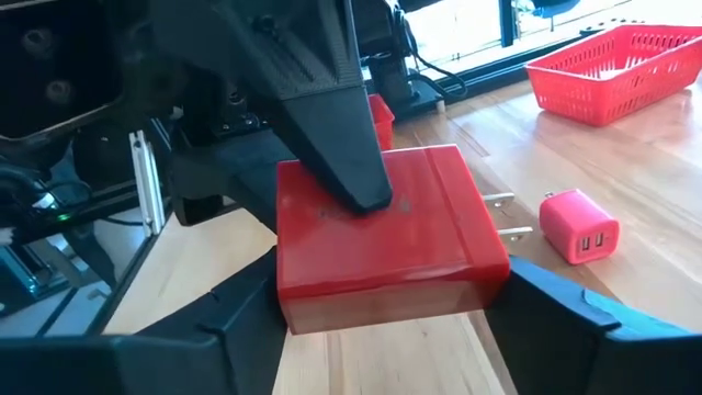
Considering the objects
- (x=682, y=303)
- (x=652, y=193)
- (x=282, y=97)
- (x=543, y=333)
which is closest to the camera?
(x=543, y=333)

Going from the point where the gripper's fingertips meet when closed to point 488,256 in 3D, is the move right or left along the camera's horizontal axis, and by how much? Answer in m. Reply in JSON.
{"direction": "right", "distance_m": 0.021}

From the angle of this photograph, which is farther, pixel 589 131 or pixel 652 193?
pixel 589 131

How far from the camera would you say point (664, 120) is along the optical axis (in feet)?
1.151

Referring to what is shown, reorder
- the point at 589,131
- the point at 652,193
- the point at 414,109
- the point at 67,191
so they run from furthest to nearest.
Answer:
the point at 67,191 > the point at 414,109 > the point at 589,131 > the point at 652,193

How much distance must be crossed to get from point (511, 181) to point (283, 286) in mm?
309

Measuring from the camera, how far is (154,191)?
48.2 centimetres

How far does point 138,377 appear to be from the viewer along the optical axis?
0.131 ft

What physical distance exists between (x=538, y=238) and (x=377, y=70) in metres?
0.343

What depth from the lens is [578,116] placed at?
38.7cm

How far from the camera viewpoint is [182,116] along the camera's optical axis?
14.3cm

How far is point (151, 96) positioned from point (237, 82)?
0.054 meters

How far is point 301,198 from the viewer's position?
99 millimetres

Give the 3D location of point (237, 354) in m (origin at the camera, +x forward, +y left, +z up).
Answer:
(0.065, 0.022, -0.029)

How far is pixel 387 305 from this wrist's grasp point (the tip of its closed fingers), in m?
0.021

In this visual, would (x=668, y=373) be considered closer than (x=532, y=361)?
Yes

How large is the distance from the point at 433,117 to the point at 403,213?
1.459 ft

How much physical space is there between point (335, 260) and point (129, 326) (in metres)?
0.331

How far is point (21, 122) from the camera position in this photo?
114 millimetres

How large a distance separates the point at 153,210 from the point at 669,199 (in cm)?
55.0

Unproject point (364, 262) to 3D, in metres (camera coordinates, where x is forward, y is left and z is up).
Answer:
(0.085, -0.002, -0.016)

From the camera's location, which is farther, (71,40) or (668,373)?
(71,40)

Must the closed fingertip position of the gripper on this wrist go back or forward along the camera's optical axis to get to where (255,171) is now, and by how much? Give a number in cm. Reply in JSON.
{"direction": "forward", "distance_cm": 3.0}

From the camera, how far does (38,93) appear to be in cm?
11.3

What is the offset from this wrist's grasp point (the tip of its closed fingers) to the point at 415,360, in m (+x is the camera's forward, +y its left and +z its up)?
(0.112, -0.025, -0.083)

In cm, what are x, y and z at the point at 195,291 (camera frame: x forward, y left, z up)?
(34.1, 15.6, -9.1)

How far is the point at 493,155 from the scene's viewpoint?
1.268 feet
